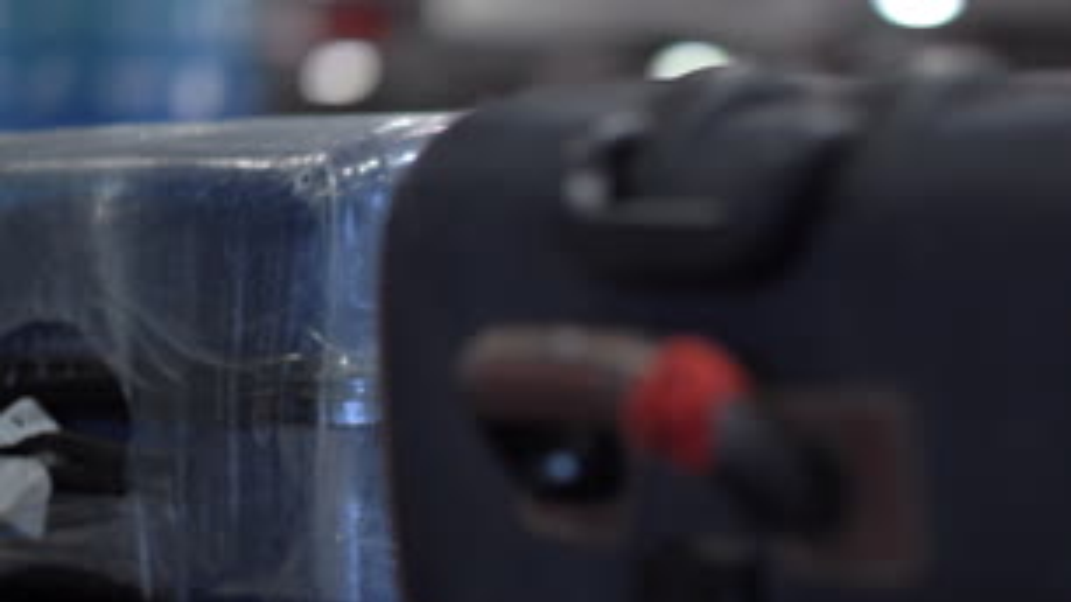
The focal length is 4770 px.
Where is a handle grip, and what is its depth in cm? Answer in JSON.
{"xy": [652, 414], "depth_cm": 157.2}
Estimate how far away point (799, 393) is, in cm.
159.1
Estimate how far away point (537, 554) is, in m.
1.730
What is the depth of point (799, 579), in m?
1.592
